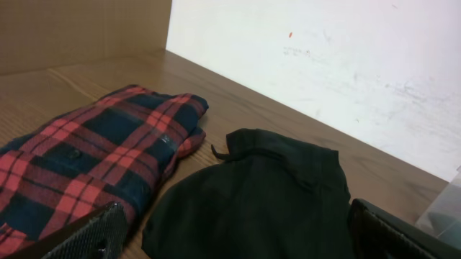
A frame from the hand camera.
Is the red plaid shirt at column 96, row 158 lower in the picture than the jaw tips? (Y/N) N
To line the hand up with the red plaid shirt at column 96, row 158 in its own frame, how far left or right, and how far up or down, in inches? left by 5.4 inches, down by 2.3 inches
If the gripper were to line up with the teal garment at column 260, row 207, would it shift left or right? right
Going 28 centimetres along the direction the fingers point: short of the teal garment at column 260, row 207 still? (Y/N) N
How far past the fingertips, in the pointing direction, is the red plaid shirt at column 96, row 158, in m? 0.130 metres
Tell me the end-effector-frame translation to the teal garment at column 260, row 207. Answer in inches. right by 1.2 inches, down by 4.4 inches, forward by 4.6 inches
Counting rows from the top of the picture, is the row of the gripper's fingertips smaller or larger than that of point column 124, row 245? smaller
